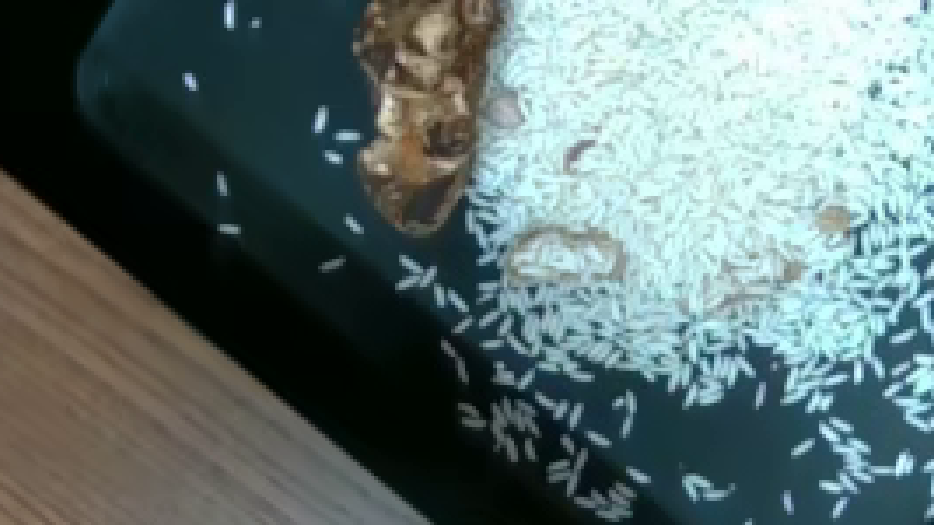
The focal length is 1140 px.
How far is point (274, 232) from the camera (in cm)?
29.7
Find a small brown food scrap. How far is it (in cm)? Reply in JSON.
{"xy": [432, 22], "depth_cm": 25.4}
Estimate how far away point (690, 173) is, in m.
0.274
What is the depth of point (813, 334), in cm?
27.7
